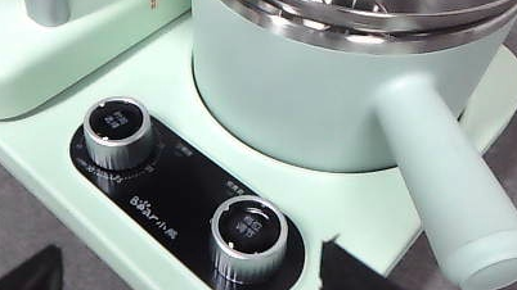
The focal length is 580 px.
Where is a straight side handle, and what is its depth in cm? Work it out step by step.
Pixel: (450, 190)
Opposite edges: (380, 89), (509, 285)
Size in the image = √((509 − 380)² + (285 − 89)²) = 235 px
Physical size ≈ 8.7 cm
Depth = focal length × physical size ÷ size in the image = 580 × 8.7 ÷ 235 = 21.5 cm
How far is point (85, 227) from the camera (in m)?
0.27
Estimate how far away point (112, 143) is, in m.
0.28
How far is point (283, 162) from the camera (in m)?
0.29
